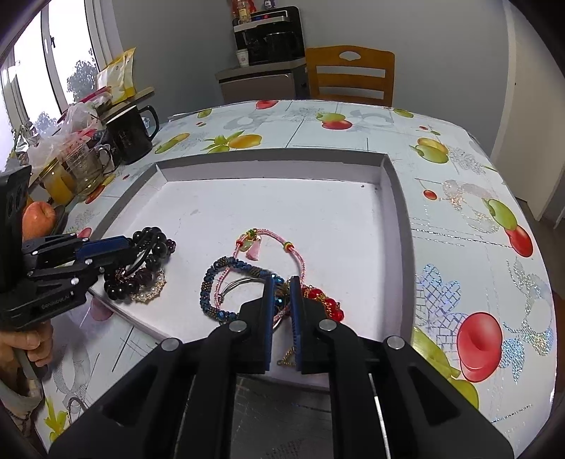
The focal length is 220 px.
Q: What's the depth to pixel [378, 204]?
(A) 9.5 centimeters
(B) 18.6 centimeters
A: (B) 18.6 centimeters
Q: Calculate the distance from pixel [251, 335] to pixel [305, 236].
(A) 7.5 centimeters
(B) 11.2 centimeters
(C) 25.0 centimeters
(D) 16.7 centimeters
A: (B) 11.2 centimeters
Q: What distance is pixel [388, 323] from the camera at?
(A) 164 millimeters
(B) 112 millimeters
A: (B) 112 millimeters
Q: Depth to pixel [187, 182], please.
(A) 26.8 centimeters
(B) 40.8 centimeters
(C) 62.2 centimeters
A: (A) 26.8 centimeters
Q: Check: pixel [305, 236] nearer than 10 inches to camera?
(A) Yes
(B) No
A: (A) Yes
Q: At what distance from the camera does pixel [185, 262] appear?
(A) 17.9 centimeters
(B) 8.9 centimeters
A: (A) 17.9 centimeters
